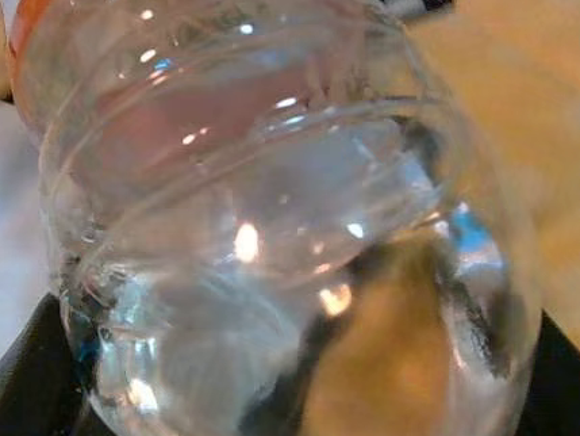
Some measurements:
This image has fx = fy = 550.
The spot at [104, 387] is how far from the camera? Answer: 69 mm
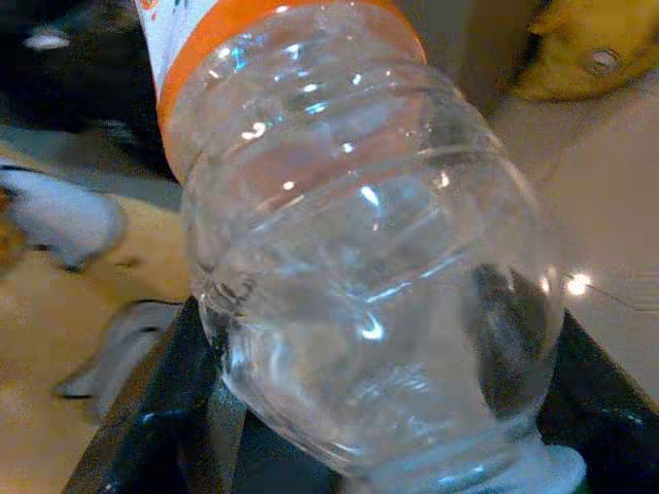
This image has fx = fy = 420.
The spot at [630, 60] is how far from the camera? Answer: 812 mm
